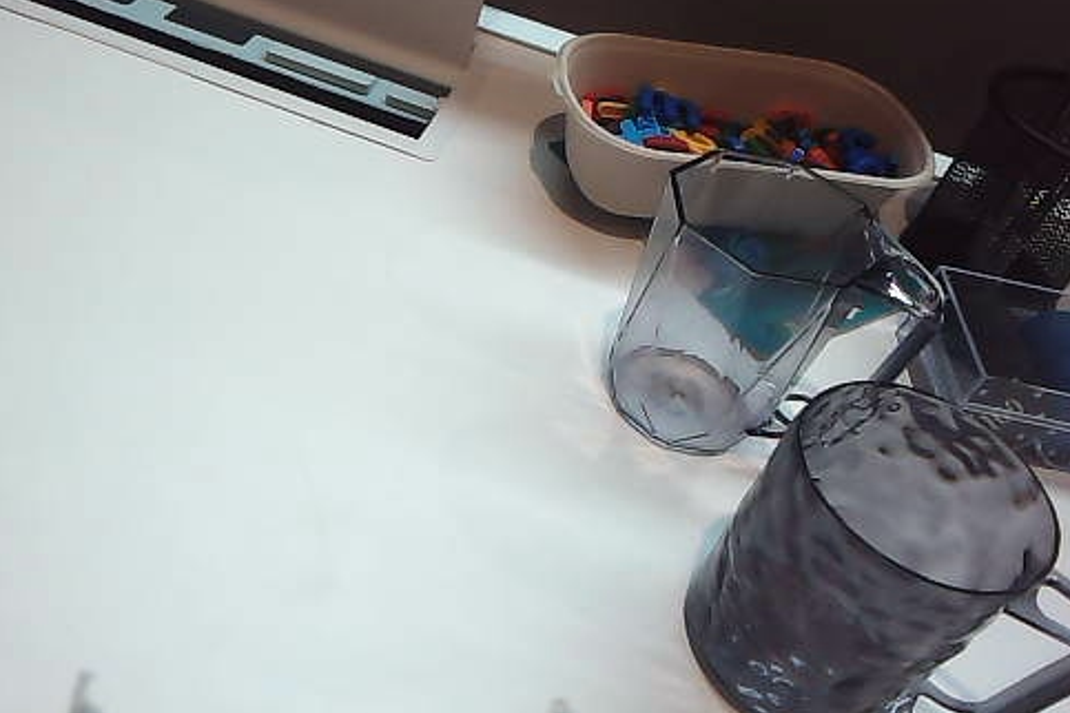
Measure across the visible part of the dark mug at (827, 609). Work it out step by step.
True size: about 11.8 cm
Edges: (708, 675), (1042, 492)
Size in the image = sqrt((1042 - 708)^2 + (675 - 492)^2) = 381 px
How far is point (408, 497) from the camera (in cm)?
37.7
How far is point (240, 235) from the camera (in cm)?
46.5
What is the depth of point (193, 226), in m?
0.465
